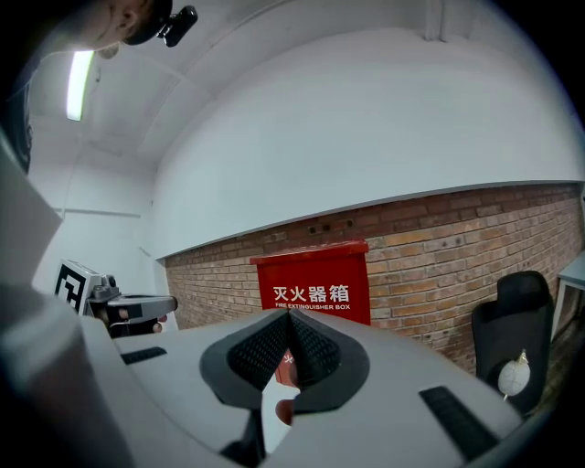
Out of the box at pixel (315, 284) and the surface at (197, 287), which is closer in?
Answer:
The box at pixel (315, 284) is closer.
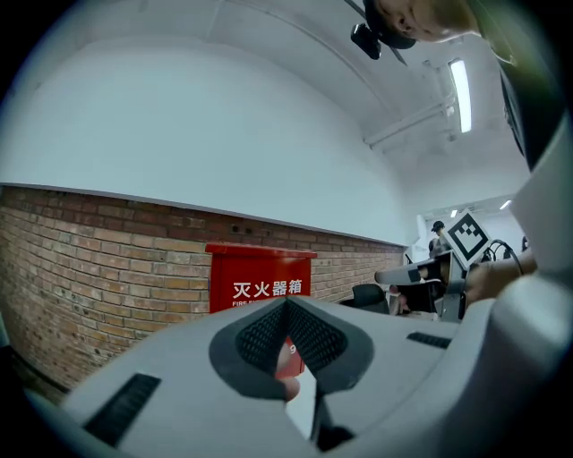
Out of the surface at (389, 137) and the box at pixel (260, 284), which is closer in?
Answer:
The box at pixel (260, 284) is closer.
